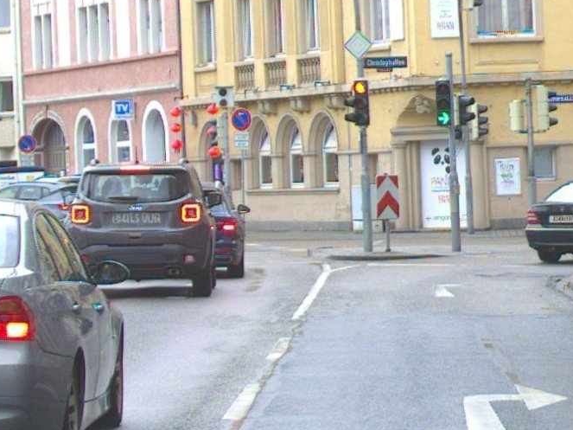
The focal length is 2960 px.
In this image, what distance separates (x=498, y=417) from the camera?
18129mm

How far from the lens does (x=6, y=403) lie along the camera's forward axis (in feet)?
45.4

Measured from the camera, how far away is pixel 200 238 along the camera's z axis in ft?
117

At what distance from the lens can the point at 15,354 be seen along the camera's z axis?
45.8 ft

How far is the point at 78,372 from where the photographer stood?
1421 cm

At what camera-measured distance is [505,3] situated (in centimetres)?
7209

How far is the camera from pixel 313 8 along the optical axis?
79.0 metres

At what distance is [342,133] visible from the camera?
78.3 metres

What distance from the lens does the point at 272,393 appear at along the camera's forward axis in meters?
20.0
